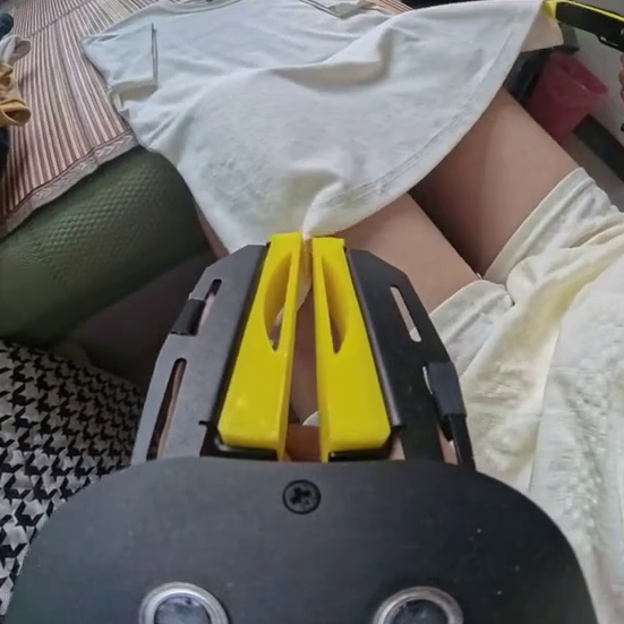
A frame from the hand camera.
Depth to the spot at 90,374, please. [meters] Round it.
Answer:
0.46
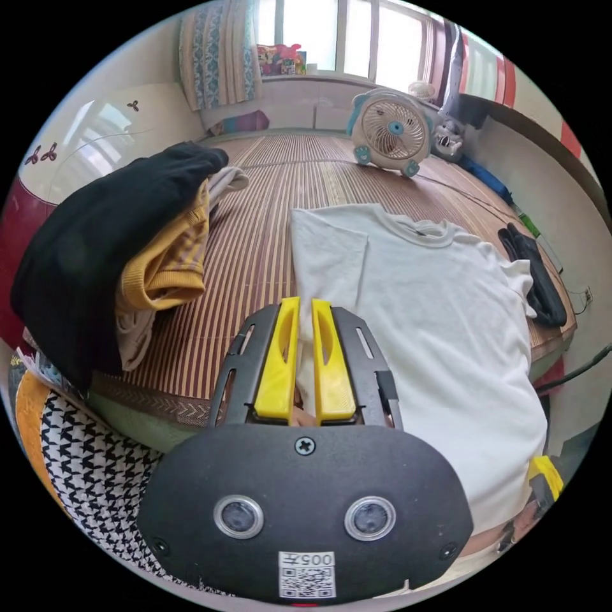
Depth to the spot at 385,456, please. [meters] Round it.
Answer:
0.04
